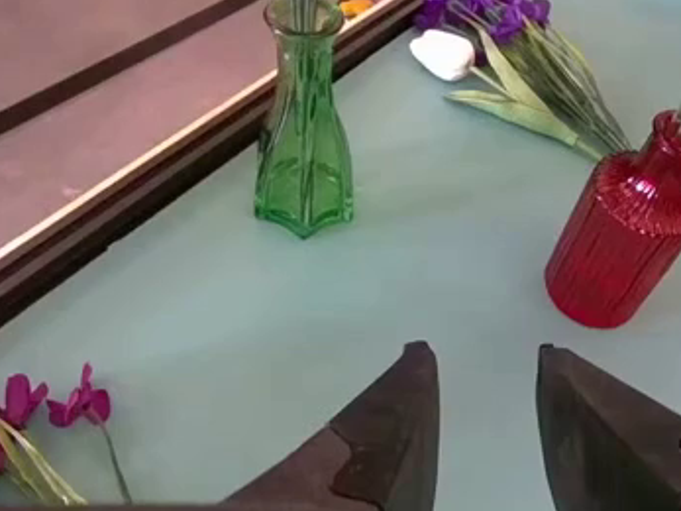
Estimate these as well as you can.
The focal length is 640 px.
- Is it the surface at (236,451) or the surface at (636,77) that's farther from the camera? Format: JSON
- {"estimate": "surface at (636,77)"}
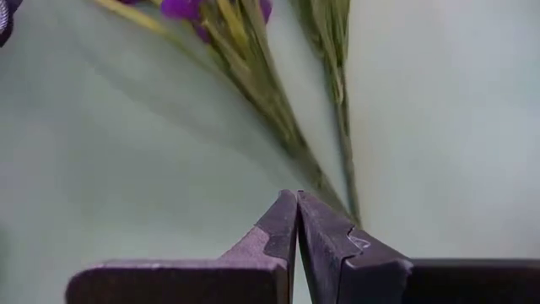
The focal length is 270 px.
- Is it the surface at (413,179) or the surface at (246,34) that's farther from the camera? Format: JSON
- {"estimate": "surface at (413,179)"}
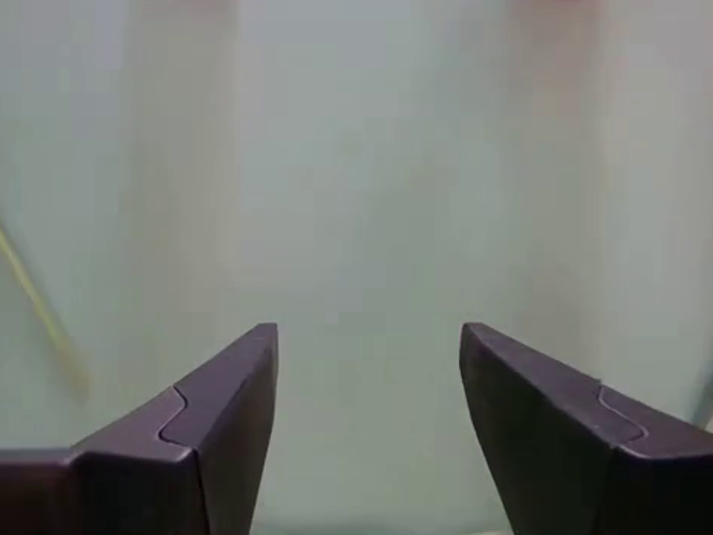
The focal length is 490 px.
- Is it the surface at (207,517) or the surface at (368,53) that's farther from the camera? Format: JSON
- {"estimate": "surface at (368,53)"}
